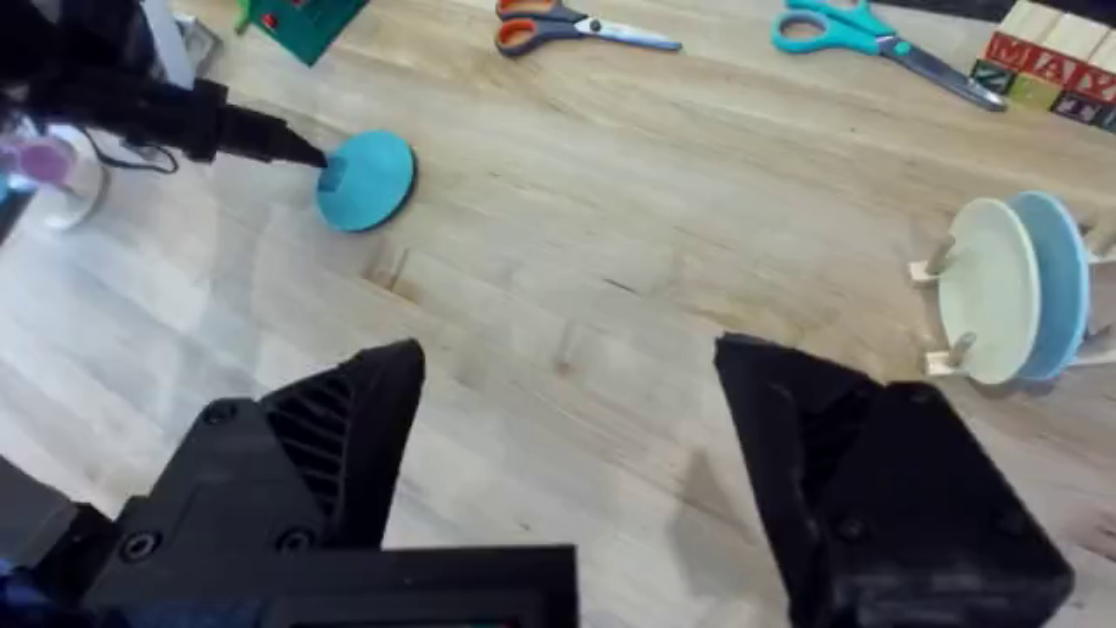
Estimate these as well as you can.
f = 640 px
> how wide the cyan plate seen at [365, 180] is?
4.6 inches.
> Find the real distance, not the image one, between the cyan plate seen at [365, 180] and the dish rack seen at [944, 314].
21.3 inches.
